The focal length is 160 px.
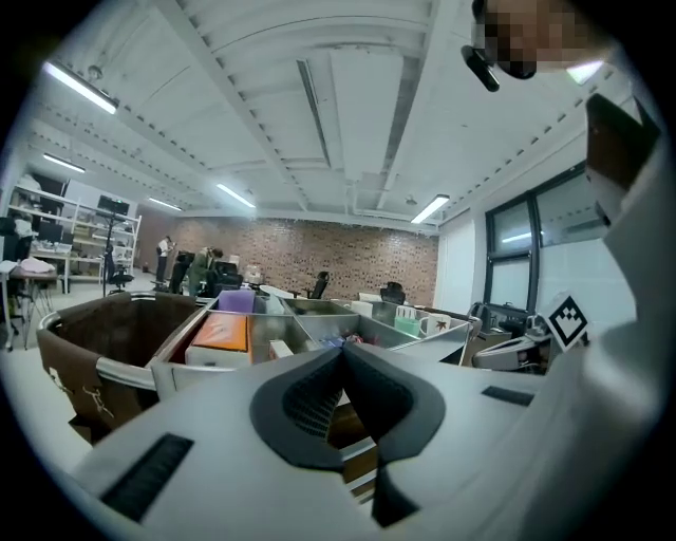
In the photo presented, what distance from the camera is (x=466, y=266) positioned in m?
2.46

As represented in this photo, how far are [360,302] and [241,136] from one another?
2.64 metres

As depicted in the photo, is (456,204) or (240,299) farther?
(456,204)

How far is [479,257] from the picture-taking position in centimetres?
222.8

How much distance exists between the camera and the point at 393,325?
2.369ft

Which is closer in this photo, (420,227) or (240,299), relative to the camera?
(240,299)

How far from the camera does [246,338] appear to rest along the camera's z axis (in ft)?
0.71

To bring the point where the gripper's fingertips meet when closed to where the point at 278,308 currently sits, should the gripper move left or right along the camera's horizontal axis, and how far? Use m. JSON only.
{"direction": "left", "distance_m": 0.195}

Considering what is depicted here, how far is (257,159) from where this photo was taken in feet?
7.07

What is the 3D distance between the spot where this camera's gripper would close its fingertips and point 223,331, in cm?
22.7

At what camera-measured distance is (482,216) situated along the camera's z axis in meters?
2.25

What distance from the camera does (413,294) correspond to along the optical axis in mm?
3593

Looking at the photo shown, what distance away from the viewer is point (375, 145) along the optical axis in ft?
4.59

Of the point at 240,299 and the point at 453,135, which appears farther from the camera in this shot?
the point at 453,135

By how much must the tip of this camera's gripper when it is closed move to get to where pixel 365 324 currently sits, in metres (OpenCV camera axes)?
(0.070, 0.118, 0.349)

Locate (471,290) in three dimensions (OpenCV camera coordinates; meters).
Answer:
(2.234, 0.378, 2.245)

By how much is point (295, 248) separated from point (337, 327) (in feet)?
11.76

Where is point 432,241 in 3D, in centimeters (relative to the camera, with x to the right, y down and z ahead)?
(230.2, -65.8, 361.6)

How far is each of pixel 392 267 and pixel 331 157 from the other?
265.0 centimetres

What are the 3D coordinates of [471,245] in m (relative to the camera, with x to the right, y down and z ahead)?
(2.337, -0.394, 2.347)

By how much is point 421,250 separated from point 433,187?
64.33 inches

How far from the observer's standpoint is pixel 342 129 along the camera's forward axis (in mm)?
1242

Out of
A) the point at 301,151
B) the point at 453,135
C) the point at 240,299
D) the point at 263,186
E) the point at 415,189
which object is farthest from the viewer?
the point at 263,186

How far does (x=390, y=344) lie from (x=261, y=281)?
156.32 inches

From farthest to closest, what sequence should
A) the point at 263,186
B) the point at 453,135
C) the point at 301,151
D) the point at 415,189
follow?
the point at 263,186 → the point at 415,189 → the point at 301,151 → the point at 453,135

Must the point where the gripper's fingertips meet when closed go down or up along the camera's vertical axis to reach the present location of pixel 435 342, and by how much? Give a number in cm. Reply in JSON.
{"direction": "down", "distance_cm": 12.6}

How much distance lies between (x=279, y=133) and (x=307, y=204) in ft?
6.94
